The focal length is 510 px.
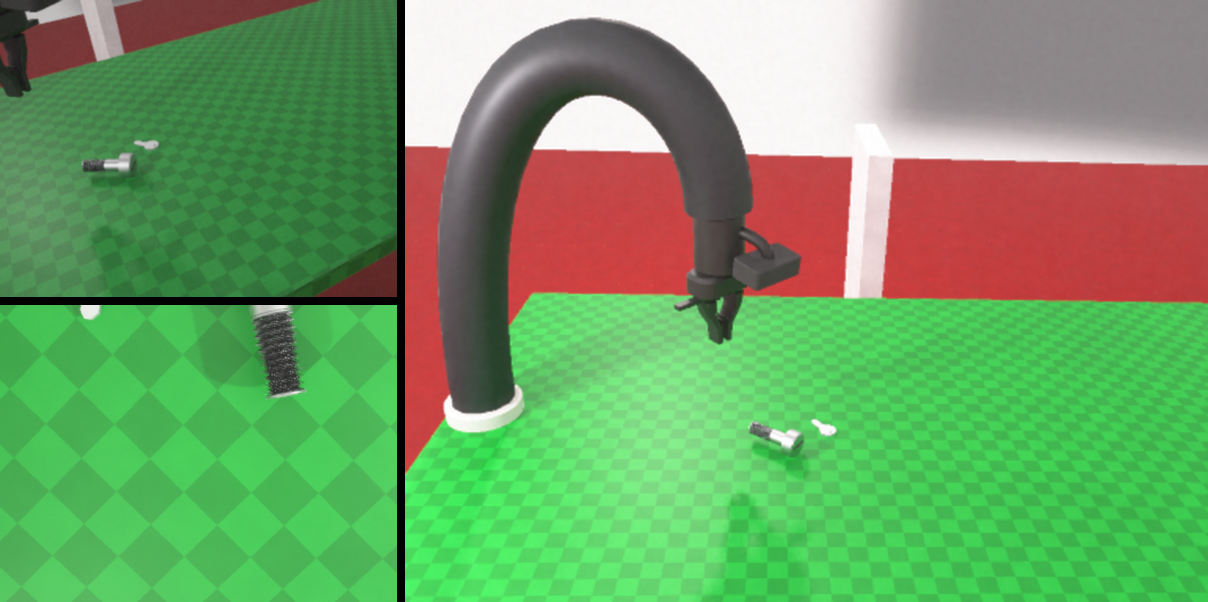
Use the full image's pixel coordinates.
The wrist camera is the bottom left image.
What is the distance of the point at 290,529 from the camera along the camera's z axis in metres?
0.210

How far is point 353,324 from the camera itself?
7.79 inches

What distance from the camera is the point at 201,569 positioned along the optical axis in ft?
0.707

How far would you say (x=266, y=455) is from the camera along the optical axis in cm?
20.7

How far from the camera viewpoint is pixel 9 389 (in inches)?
8.36

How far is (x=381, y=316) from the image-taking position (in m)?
0.197

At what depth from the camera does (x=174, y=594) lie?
0.218 metres

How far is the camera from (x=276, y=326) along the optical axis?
180 millimetres
